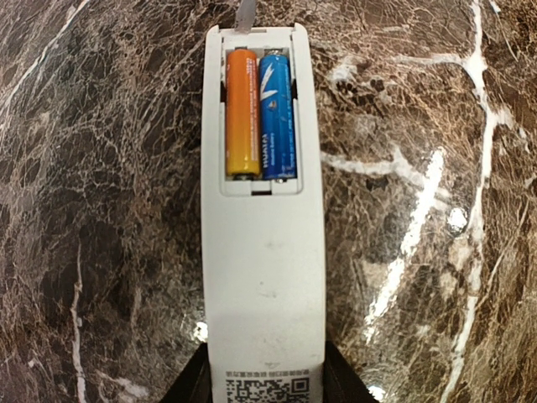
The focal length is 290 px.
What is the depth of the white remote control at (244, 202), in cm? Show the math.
Physical size: about 3.5 cm
Edges: (201, 204), (322, 200)
Apparent size = sqrt((322 - 201)^2 + (204 - 200)^2) = 121 px
Distance = focal length * physical size / apparent size = 290 * 3.5 / 121 = 8.4 cm
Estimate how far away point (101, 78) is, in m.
0.12
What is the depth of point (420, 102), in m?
0.10
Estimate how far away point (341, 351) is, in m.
0.10
